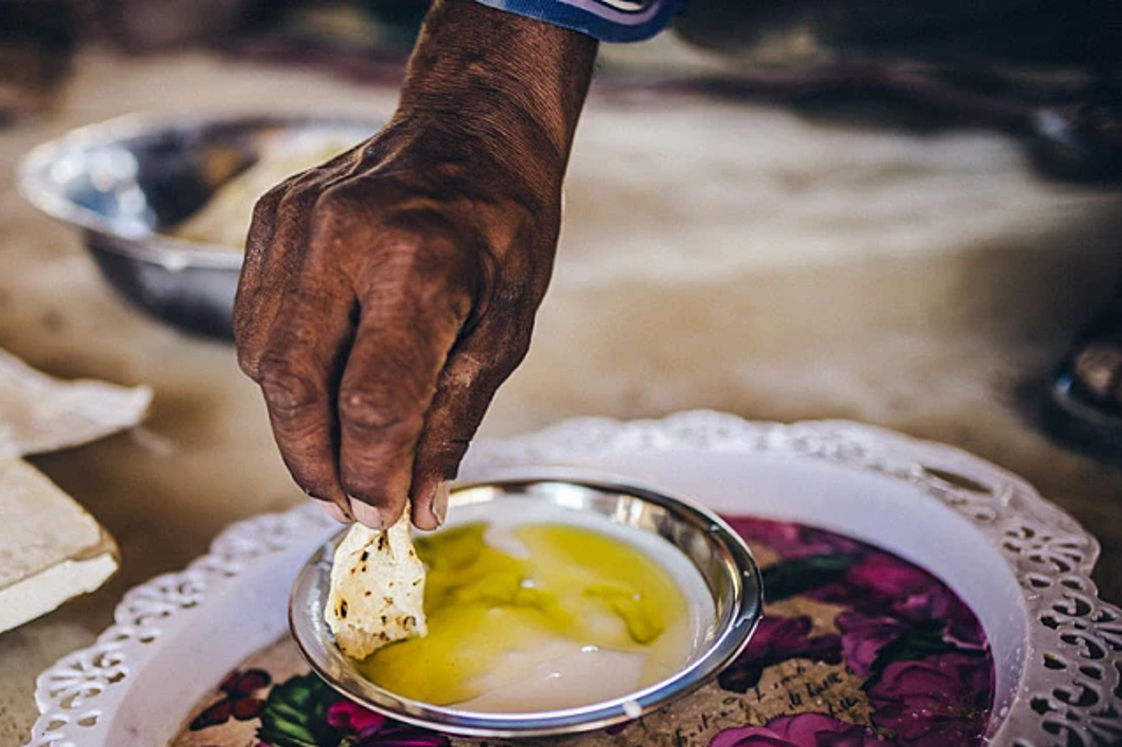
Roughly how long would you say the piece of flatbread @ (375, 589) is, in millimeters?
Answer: 50 mm
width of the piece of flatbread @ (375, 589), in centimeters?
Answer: 2.9 cm
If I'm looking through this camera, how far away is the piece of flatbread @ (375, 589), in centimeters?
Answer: 41.9 cm
